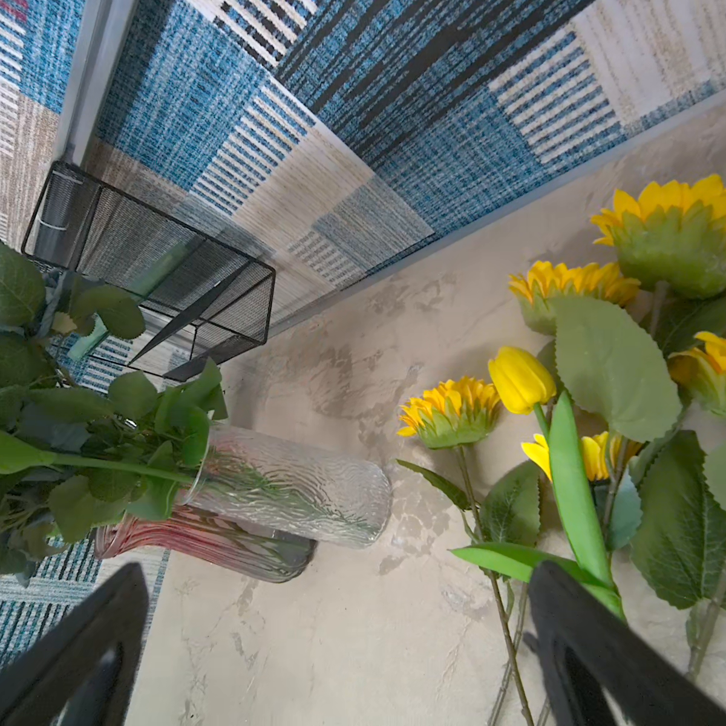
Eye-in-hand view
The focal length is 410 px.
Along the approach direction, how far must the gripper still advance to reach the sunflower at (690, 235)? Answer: 18.3 centimeters.
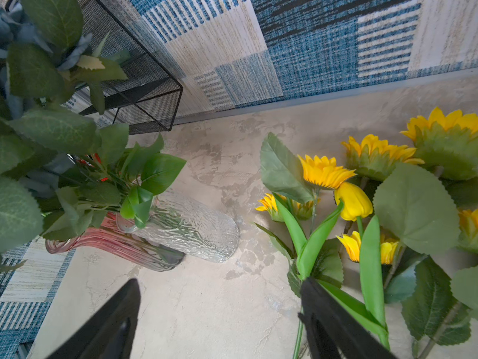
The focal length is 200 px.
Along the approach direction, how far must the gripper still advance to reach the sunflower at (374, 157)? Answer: 17.9 centimeters.
